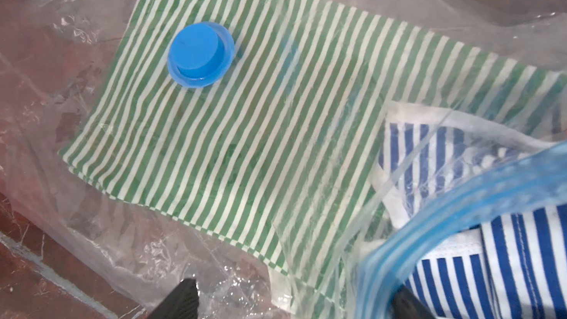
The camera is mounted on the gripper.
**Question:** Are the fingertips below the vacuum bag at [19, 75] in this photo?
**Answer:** Yes.

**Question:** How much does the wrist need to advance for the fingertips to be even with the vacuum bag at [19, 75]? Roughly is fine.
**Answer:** 6 in or so.

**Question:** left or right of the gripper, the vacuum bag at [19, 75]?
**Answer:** Pretty sure it's left.

